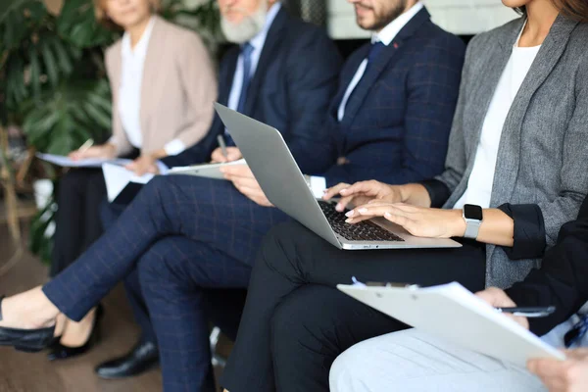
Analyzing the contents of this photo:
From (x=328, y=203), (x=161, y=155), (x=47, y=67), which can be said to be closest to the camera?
(x=328, y=203)

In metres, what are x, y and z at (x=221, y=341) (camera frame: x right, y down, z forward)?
(-0.25, 0.50, 2.38)

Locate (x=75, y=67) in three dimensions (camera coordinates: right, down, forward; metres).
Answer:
(-0.98, -0.58, 3.10)

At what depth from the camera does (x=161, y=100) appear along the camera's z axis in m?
2.56

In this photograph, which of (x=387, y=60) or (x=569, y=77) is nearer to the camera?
(x=569, y=77)

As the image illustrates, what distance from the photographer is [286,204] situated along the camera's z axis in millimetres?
1440

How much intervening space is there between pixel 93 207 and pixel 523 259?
1624 mm

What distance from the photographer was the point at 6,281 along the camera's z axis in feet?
10.0

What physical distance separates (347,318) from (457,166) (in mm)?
587

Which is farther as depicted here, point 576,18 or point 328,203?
point 328,203

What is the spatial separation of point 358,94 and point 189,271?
2.20 ft

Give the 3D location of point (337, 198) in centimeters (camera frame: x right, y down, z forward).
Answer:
(11, 1, 178)

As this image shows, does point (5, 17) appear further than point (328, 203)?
Yes

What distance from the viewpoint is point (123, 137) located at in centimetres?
279

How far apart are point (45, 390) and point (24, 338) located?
14.1 inches

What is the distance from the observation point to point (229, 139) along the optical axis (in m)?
2.43

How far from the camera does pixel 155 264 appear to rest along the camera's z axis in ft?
5.89

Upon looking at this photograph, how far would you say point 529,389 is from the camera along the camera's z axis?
110 centimetres

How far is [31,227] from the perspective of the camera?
3209 millimetres

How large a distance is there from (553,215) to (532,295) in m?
0.23

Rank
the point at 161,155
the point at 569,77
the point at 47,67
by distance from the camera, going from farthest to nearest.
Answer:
the point at 47,67 → the point at 161,155 → the point at 569,77

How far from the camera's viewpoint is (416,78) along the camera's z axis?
5.93 feet

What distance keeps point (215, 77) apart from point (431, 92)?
3.53 ft
